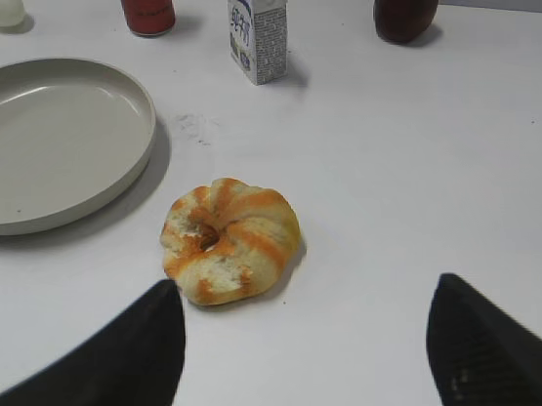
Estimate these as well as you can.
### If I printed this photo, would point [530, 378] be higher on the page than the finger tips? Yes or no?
No.

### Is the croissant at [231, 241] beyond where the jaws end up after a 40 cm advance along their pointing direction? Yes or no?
no

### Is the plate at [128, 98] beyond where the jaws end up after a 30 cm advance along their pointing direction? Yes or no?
yes

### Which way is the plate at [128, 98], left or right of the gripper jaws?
For the plate at [128, 98], it's left.

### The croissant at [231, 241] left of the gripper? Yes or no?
yes

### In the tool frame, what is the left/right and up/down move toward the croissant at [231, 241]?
It's 5.1 cm to the left and 8.2 cm down.

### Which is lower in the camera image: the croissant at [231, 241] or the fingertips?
The fingertips are lower in the camera image.

